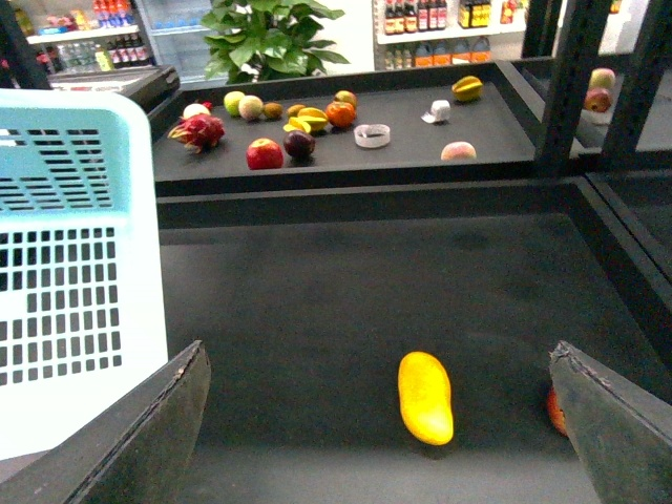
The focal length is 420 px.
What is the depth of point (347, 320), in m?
0.651
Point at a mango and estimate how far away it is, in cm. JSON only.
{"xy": [425, 396], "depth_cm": 49.5}
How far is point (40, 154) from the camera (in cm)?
38.8
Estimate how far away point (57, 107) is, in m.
0.347
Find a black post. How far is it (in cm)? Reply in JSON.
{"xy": [562, 85], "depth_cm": 70.7}
